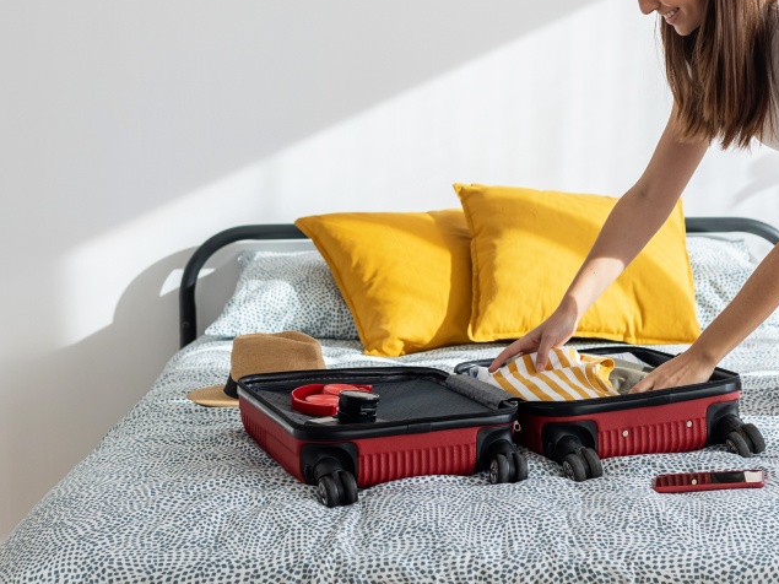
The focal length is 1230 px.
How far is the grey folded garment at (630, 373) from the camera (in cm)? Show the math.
Endpoints: (611, 371), (651, 371)
True span ≈ 5.8 cm
Apparent span = 651 - 611 = 40 px
Distance = focal length × true span / apparent span = 1230 × 5.8 / 40 = 178.3 cm
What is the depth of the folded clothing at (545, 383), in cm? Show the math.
Endpoints: (479, 378), (614, 362)
True span ≈ 19.4 cm
Apparent span = √((614 - 479)² + (378 - 362)²) = 136 px
Distance = focal length × true span / apparent span = 1230 × 19.4 / 136 = 175.5 cm
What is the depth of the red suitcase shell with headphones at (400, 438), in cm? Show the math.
Endpoints: (243, 427), (518, 408)
True span ≈ 35.2 cm
Apparent span = √((518 - 243)² + (427 - 408)²) = 276 px
Distance = focal length × true span / apparent span = 1230 × 35.2 / 276 = 156.9 cm
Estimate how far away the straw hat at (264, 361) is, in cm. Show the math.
Endpoints: (188, 397), (318, 341)
True span ≈ 24.2 cm
Apparent span = √((318 - 188)² + (397 - 341)²) = 142 px
Distance = focal length × true span / apparent span = 1230 × 24.2 / 142 = 209.6 cm
